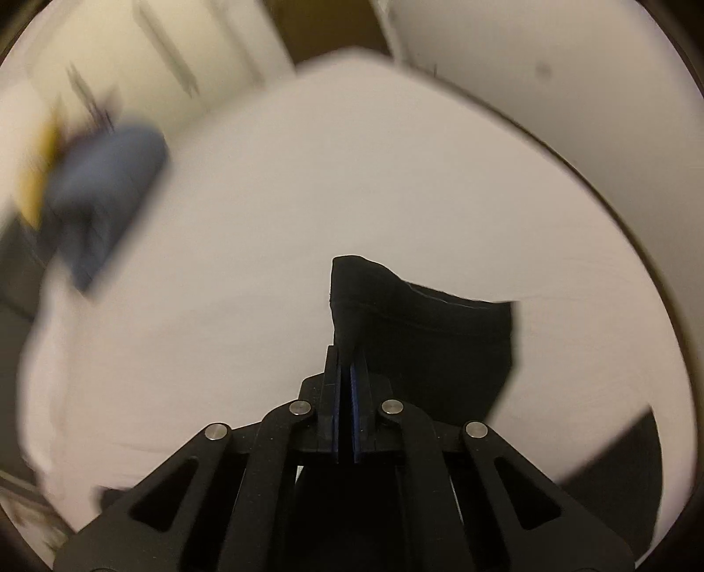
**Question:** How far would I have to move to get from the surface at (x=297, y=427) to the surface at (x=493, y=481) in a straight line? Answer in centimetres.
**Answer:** 5.8 centimetres

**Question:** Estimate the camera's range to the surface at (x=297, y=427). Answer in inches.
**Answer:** 2.9 inches

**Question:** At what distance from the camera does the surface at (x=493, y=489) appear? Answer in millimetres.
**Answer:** 46 millimetres

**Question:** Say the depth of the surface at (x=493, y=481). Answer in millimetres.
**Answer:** 48 millimetres

